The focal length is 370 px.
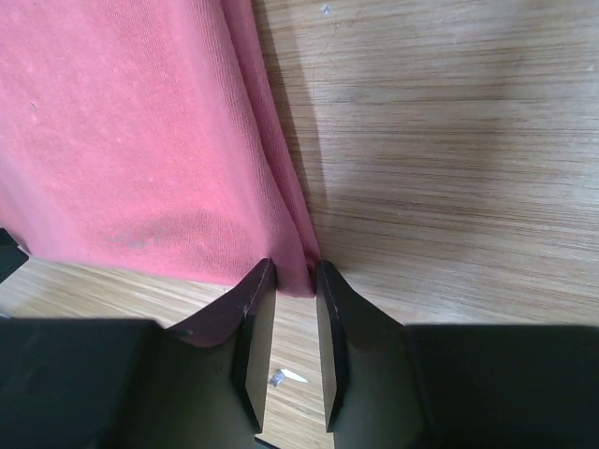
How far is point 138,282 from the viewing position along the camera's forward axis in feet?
0.770

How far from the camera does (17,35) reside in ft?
0.514

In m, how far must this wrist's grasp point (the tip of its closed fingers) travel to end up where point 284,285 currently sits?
0.008

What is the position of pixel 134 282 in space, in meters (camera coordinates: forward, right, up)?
(0.239, -0.109, -0.039)

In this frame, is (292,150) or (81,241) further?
(81,241)

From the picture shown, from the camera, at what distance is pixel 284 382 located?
0.212 m

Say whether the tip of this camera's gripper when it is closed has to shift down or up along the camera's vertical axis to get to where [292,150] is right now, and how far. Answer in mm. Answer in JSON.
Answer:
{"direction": "up", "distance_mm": 44}

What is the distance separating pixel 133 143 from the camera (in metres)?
0.158

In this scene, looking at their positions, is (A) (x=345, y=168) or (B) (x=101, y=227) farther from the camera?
(B) (x=101, y=227)

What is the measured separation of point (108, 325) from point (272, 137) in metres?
0.099

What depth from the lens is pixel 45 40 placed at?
152 mm

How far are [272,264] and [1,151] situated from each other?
0.186 metres

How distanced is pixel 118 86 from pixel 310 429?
21.5cm

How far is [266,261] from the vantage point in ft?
0.447

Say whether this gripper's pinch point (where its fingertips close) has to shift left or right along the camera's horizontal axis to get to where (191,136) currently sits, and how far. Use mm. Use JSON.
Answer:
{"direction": "left", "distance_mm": 40}

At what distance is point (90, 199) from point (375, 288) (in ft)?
0.507

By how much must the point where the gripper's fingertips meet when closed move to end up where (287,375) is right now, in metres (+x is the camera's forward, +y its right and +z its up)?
(0.057, -0.005, -0.068)

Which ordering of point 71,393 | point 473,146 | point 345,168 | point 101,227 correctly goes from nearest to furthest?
1. point 71,393
2. point 473,146
3. point 345,168
4. point 101,227

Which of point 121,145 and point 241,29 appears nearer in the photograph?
point 241,29

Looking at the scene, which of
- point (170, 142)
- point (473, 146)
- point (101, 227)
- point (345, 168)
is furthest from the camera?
point (101, 227)

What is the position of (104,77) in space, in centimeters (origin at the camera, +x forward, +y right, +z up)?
(14.7, -8.0, 5.9)

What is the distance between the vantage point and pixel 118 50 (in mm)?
136

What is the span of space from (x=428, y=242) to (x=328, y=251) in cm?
3.9

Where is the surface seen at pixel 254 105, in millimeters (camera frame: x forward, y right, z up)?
(123, -16, 40)

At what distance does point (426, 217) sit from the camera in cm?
11.8

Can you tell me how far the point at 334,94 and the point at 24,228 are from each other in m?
0.247

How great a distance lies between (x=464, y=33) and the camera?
0.292 ft
